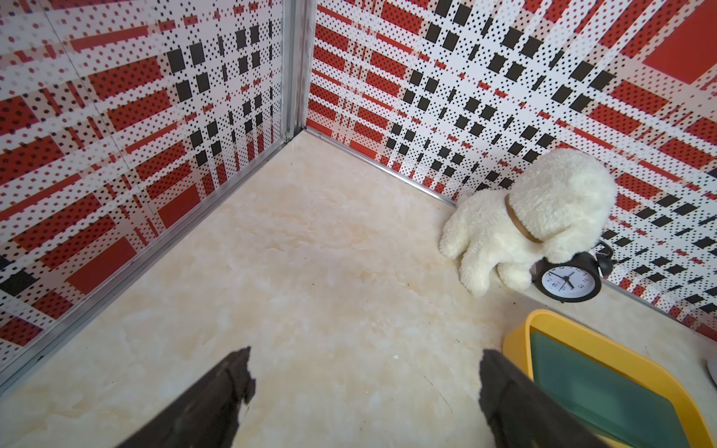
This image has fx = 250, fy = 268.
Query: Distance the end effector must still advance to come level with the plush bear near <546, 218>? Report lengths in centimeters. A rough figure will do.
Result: 22cm
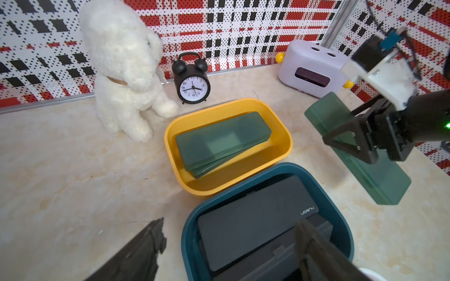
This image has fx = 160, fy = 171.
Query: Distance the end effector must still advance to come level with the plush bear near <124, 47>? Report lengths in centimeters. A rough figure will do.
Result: 19cm
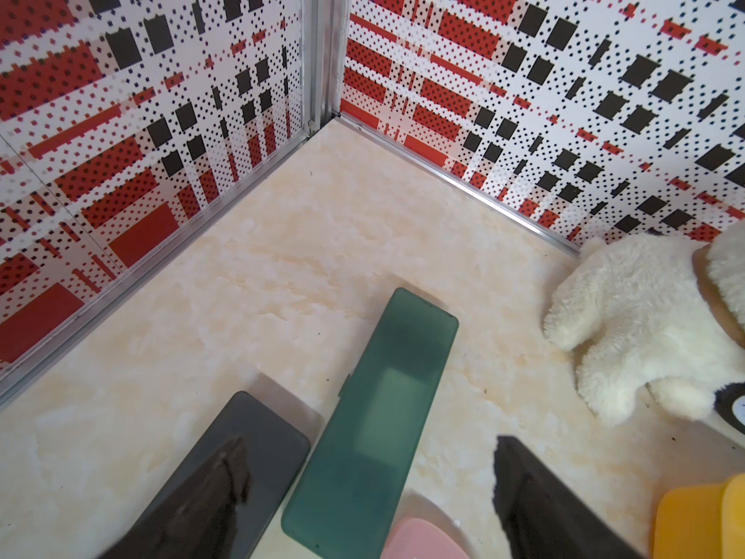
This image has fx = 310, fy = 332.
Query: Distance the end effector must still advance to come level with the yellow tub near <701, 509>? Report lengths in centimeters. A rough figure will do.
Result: 7cm
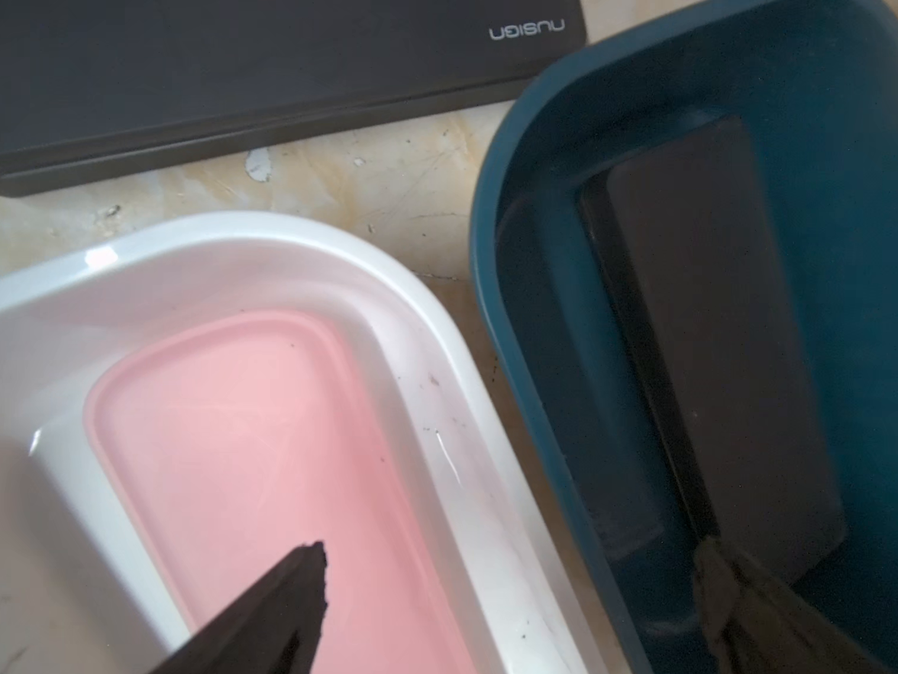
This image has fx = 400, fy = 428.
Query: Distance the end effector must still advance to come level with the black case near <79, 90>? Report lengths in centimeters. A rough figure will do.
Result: 6cm
